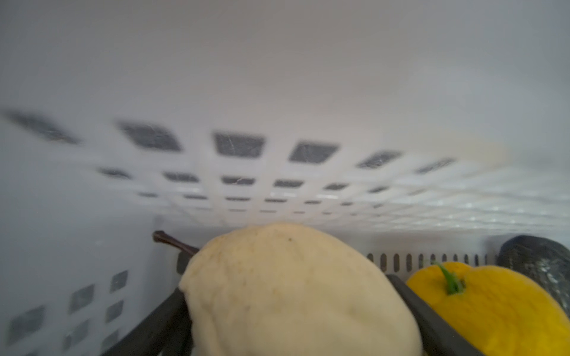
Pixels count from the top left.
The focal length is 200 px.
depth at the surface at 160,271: 4 inches.
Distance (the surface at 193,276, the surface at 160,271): 2 inches.
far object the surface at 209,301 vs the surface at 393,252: The surface at 393,252.
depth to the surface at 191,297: 3 inches.
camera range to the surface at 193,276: 3 inches.
